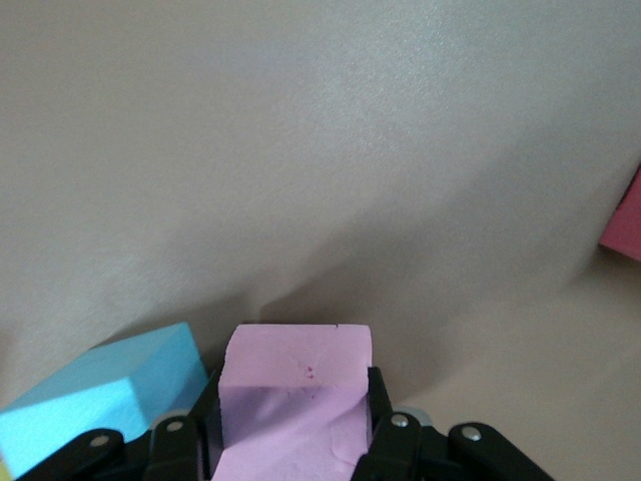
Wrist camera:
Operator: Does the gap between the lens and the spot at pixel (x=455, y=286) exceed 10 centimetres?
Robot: yes
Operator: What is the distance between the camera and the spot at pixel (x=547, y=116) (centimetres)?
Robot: 18.7 centimetres
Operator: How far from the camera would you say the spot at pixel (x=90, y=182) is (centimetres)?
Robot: 19.4 centimetres
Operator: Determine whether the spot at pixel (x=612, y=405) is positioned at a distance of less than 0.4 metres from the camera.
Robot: yes
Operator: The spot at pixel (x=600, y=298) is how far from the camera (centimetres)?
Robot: 20.0 centimetres
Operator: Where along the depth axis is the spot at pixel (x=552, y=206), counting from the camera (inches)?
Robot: 7.6 inches
